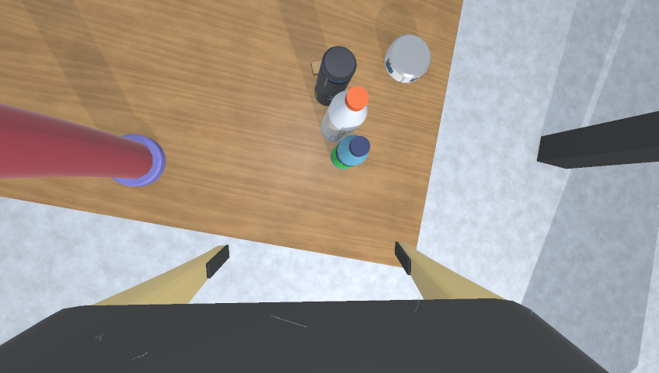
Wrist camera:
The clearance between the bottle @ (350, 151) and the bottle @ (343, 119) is 0.5 centimeters.
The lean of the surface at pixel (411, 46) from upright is 90 deg.
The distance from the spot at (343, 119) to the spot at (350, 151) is 5.0 centimeters.
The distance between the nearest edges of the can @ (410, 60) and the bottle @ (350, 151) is 16.4 centimeters.
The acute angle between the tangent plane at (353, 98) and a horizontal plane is 0 deg.
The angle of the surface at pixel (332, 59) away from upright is 90 deg.
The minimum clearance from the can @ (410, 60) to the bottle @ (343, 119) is 12.6 centimeters.
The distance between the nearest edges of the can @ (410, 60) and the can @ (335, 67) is 10.3 centimeters.
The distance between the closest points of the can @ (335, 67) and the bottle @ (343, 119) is 1.3 centimeters.
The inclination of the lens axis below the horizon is 82 deg.
